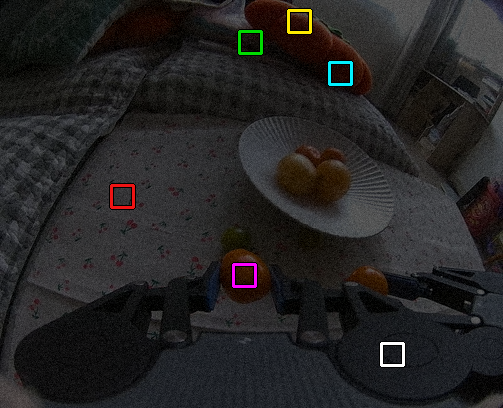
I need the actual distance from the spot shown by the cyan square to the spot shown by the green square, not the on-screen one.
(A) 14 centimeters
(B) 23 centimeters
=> B
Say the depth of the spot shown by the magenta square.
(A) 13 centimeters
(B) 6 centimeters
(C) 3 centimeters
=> A
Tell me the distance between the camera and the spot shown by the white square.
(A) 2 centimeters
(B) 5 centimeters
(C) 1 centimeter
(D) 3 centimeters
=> B
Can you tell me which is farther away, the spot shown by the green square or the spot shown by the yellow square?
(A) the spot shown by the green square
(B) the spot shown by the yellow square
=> A
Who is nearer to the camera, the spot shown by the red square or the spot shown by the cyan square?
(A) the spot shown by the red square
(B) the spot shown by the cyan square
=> A
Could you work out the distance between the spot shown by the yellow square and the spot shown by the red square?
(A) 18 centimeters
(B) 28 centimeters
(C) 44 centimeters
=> C
